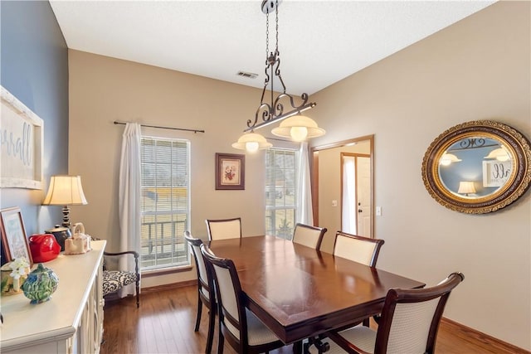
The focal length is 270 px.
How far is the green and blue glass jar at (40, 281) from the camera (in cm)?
109.9
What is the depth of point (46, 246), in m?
1.700
